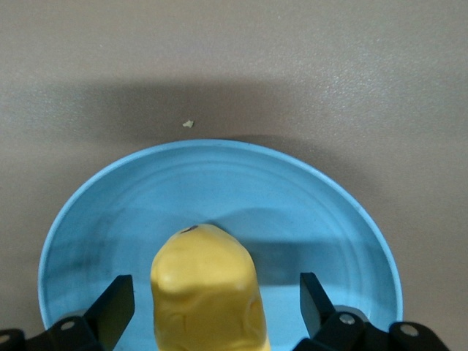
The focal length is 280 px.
If this image were displayed normally, would the part of the blue plate at (306, 198) show up on the left or right half?

right

Does hugging the left side of the frame give less or more clearance from the blue plate at (306, 198) than hugging the right side?

more

Counting pixel rows from the top of the image, which of the pale crumb at (188, 123) or the potato at (206, 289) has the higher row index?

the potato

